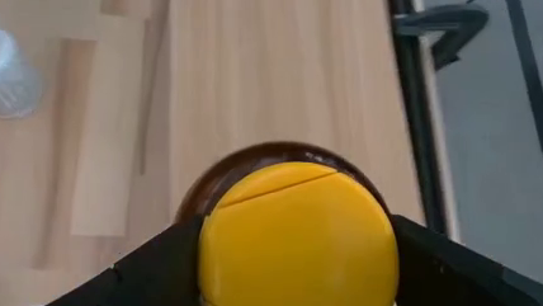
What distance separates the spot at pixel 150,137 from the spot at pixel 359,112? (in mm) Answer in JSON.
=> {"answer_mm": 180}
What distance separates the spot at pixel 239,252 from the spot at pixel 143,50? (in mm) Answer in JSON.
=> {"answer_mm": 331}
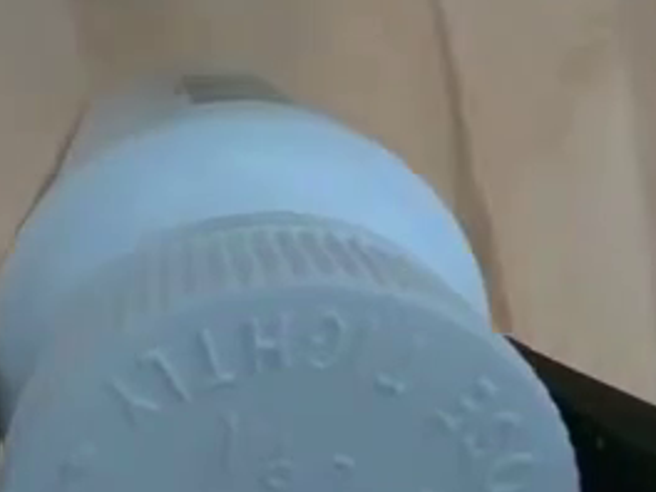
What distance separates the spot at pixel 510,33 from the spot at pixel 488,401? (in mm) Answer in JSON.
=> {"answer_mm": 173}
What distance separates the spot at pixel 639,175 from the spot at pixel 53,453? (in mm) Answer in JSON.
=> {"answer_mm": 218}
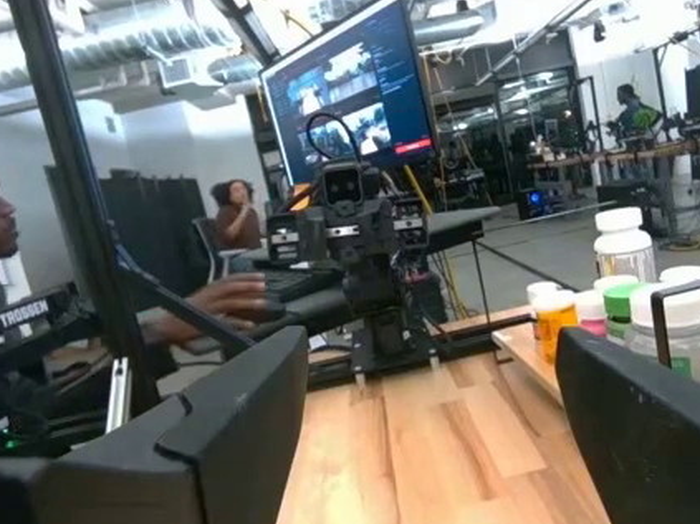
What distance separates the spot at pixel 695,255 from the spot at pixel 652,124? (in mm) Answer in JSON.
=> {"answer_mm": 1671}
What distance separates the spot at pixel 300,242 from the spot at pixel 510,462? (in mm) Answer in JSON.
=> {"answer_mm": 310}
